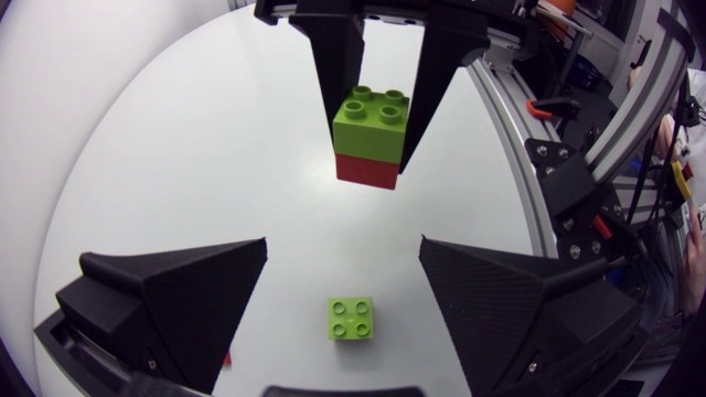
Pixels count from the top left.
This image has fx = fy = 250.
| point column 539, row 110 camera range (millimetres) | 246 |
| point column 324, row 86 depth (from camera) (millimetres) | 117 |
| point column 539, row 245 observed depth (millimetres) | 187 |
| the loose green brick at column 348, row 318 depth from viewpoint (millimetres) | 154 |
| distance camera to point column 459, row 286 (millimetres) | 73 |
